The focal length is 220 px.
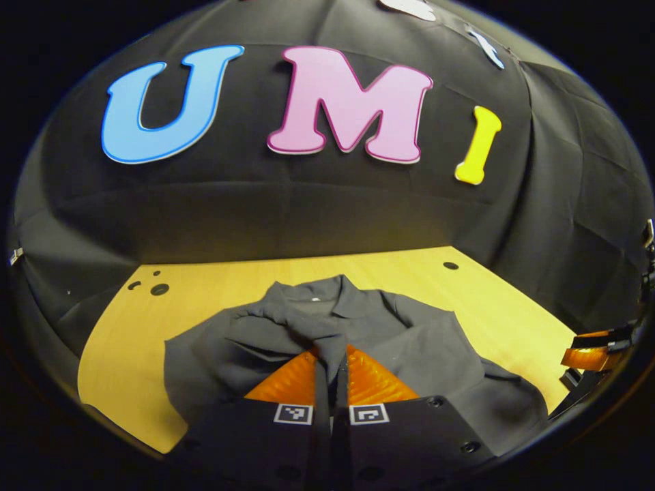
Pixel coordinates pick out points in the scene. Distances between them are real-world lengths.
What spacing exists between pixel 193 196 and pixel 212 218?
0.078 metres

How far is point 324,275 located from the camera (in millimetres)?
529

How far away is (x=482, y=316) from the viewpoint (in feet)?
1.237

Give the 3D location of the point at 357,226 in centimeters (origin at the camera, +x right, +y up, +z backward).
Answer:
(7.8, 5.6, -56.8)

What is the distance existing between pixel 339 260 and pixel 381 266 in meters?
0.118

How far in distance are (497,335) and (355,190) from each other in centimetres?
49.6

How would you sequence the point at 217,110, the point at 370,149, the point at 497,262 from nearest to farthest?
1. the point at 217,110
2. the point at 370,149
3. the point at 497,262

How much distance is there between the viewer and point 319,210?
51.9cm

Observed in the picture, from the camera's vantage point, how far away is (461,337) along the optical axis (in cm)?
30.8

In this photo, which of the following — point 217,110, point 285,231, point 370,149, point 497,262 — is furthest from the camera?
point 497,262

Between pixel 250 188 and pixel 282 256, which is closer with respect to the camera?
pixel 250 188

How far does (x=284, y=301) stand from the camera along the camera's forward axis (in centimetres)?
40.2

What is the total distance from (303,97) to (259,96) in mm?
88

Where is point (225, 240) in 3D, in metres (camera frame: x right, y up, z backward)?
(-0.260, 0.016, -0.515)

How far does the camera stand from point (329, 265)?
1.879ft

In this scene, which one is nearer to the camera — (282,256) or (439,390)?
(439,390)

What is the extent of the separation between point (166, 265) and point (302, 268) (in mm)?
414

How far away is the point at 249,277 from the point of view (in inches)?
20.03

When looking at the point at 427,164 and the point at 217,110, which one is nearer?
the point at 217,110

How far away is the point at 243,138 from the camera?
0.368m

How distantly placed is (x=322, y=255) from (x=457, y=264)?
429 mm

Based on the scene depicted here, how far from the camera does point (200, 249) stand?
51.6 centimetres

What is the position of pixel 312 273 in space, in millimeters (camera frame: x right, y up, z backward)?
(-36, -79, -530)
